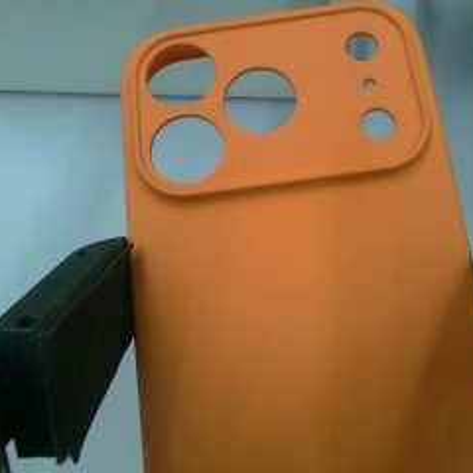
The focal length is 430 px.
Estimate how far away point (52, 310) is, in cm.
6.3
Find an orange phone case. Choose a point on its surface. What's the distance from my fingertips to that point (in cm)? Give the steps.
Where the fingertips would meet: pixel (291, 264), depth ≈ 11.4 cm
Orange phone case: pixel (314, 351), depth ≈ 8.2 cm
Ahead = object depth - fingertip depth = 8.2 - 11.4 = -3.2 cm
Right of the fingertips ≈ 0.2 cm
Down from the fingertips ≈ 1.5 cm
Straight-line distance = √(ahead² + right² + down²) = √((-3.2)² + 0.2² + 1.5²) = 3.5 cm
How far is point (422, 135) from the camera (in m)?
0.089
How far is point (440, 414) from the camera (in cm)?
7.9
